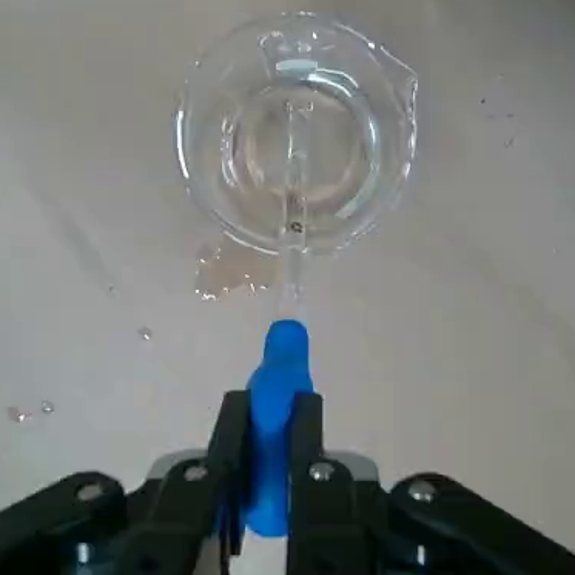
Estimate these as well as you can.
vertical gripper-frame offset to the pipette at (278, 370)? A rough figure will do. 14 mm up.
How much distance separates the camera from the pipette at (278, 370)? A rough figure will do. 155 mm.
